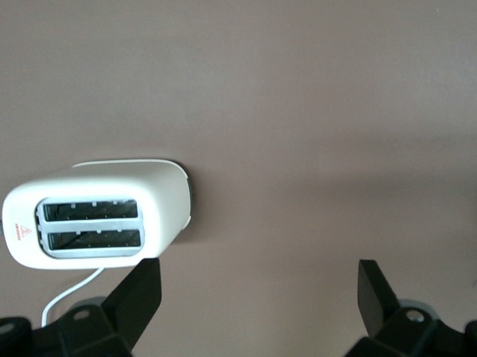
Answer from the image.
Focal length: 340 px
what's the side-to-side gap from the fingers to the toaster seen at [95, 223] 25 centimetres left
How far does the hand need to go straight ahead to be even with the toaster seen at [95, 223]? 30 centimetres
